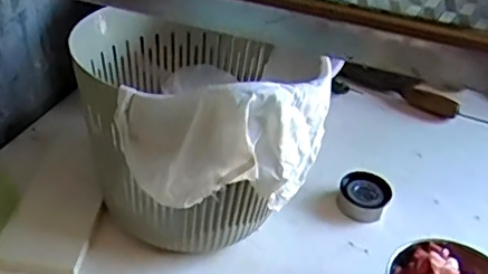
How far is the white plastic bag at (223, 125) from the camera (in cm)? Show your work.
Edges: (119, 136), (330, 106)
Physical size ~ 21.5 cm
Size in the image = sqrt((330 - 119)**2 + (136 - 106)**2) = 213 px
Focal length ~ 640 px
Depth = focal length * physical size / size in the image = 640 * 21.5 / 213 = 64.6 cm
